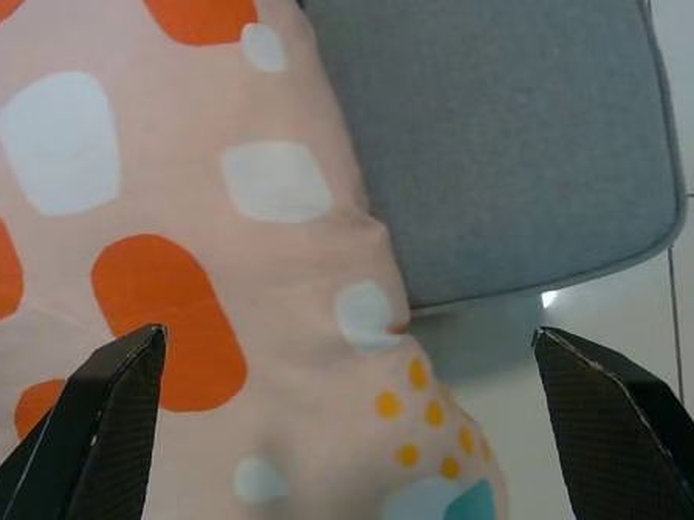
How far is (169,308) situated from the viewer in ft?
0.737

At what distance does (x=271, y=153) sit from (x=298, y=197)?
0.78 inches

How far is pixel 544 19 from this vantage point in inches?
13.07

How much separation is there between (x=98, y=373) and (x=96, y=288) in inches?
5.84

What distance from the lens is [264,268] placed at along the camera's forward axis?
0.229m

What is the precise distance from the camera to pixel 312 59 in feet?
0.959

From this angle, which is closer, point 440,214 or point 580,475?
point 580,475

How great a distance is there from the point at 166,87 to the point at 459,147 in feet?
0.515

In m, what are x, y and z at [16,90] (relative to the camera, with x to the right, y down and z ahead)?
(-0.123, -0.064, 0.225)

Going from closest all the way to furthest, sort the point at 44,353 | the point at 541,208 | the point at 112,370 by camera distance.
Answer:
the point at 112,370, the point at 44,353, the point at 541,208

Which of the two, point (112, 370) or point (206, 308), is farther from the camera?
point (206, 308)

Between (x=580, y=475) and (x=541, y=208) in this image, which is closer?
(x=580, y=475)

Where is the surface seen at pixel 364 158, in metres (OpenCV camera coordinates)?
(0.009, -0.053, 0.326)

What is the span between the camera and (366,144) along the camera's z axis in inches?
12.89

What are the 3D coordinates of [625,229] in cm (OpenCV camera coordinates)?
(13.7, -1.5, 31.8)

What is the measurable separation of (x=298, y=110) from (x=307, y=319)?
3.47 inches

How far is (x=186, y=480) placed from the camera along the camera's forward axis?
0.226m

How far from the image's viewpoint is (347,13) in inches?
13.70

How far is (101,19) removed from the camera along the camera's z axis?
23.3 cm

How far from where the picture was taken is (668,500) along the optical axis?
77 millimetres

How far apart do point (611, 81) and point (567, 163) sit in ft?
0.148

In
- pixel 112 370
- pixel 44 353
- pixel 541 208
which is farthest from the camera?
pixel 541 208

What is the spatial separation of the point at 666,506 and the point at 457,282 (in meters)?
0.246
